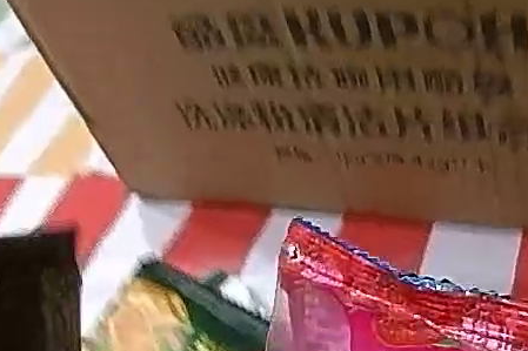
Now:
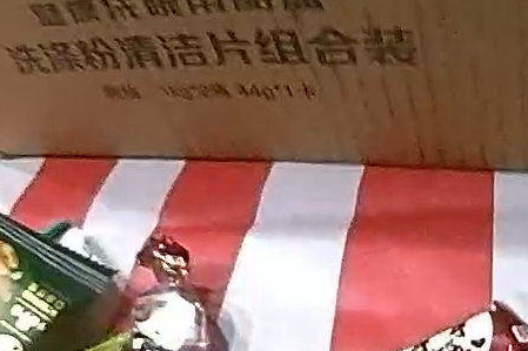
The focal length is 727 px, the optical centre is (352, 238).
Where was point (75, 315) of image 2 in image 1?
out of view
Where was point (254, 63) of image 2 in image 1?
[435, 138]
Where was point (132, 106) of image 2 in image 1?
[302, 166]
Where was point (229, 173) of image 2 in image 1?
[390, 231]
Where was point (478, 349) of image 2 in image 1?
out of view
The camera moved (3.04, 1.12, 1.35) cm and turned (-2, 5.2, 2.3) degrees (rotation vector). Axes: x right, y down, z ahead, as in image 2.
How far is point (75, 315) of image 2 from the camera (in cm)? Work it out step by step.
Same point in image 1: out of view, so can't triangulate
Depth ~ 19.7 cm
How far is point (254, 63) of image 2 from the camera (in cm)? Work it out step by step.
Same point in image 1: (435, 138)
Lens distortion: small
With the camera's turn undone = (435, 138) rotated by (2, -5.2, -2.3) degrees = (364, 111)
Parallax in x = 364 - 254 = 110 px
Pixels from centre = 364 - 352 = 12 px
Depth = (focal length * move right - pixels from centre * move ahead) / parallax = (727 * 3.04 - 12 * 1.35) / 110 = (2210.08 - 16.2) / 110 = 2193.88 / 110 = 19.9 cm
